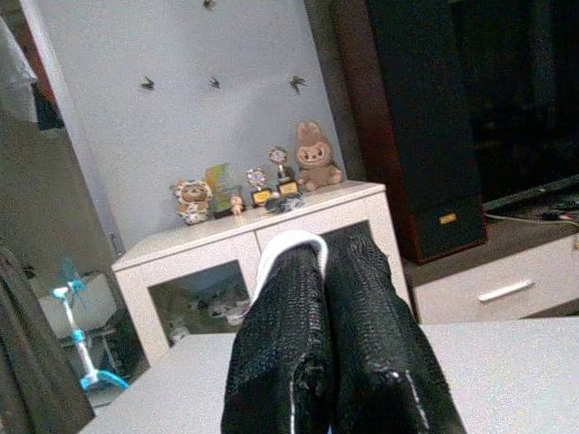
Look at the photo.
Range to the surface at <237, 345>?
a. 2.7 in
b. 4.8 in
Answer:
a
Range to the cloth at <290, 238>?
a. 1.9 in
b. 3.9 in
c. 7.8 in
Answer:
b
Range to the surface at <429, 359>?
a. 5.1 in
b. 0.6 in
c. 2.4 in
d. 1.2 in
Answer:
c
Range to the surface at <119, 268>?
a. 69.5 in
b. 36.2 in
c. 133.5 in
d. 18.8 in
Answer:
b
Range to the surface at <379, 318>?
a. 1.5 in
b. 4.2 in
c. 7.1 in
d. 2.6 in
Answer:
d
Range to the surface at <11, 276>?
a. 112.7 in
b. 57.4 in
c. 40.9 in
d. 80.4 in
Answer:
c
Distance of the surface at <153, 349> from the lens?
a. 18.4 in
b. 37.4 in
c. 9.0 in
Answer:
b
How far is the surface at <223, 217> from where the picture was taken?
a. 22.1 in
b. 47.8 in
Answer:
b
